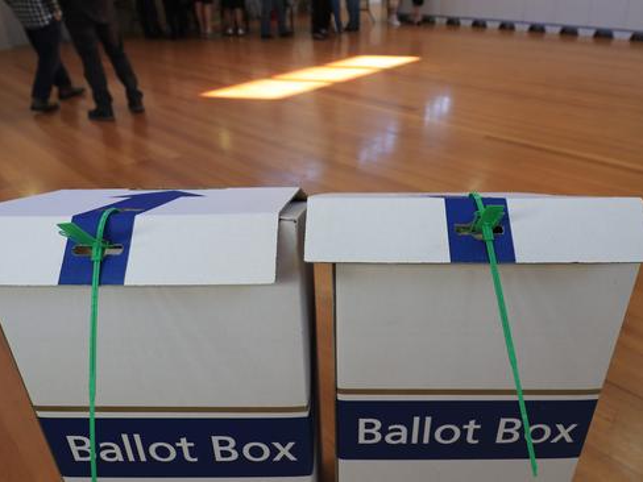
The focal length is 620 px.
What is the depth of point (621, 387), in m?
2.16
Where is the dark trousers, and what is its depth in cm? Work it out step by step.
Position in the image: (92, 62)
Opposite edges: (82, 17), (128, 99)
Size in the image = sqrt((128 - 82)^2 + (99 - 17)^2) = 94 px
Physical size: about 74.5 cm
Distance from the camera = focal length * physical size / size in the image = 620 * 74.5 / 94 = 491.4 cm
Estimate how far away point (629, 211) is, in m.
1.26
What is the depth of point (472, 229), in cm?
125.4
